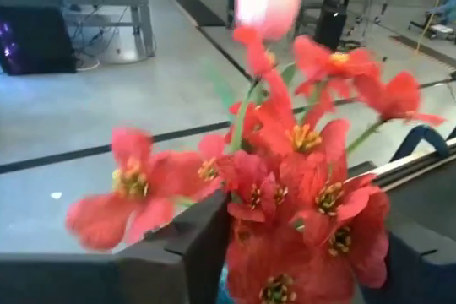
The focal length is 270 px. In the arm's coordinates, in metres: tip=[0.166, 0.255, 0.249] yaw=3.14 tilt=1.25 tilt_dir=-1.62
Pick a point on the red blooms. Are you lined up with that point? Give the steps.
Red blooms: at (303, 194)
Spot straight below the gripper: below the picture
Offset right in the picture ≈ 0.000 m
Offset up in the picture ≈ -0.015 m (as if seen from straight overhead; perspective puts the point's pixel above the landing spot)
Picture right, in the arm's axes = (cos(yaw), sin(yaw)) = (cos(3.14), sin(3.14)) = (-1.000, 0.002)
Picture up, in the arm's axes = (-sin(yaw), cos(yaw)) = (-0.002, -1.000)
Move = offset right * picture right + offset up * picture up = 0.000 * (-1.000, 0.002) + (-0.015) * (-0.002, -1.000) = (0.000, 0.015) m
Goal = tip + move = (0.166, 0.255) + (0.000, 0.015) = (0.166, 0.270) m
Distance to move = sqrt(0.000^2 + 0.015^2) = 0.015 m
Lined up (within 0.02 m)? 0.015 < 0.02, so yes
